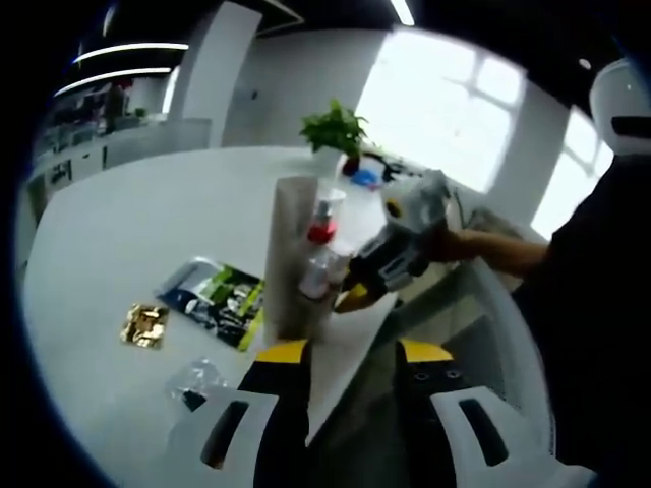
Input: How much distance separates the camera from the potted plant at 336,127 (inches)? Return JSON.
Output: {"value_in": 37.1}
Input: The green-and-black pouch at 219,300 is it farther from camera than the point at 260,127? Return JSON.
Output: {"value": false}
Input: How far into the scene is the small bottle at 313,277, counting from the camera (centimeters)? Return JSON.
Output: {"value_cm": 19.0}
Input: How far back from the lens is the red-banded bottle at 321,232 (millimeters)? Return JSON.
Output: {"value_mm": 215}
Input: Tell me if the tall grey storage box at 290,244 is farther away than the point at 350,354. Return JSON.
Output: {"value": false}
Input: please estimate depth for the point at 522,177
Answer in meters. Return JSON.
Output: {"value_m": 1.642}
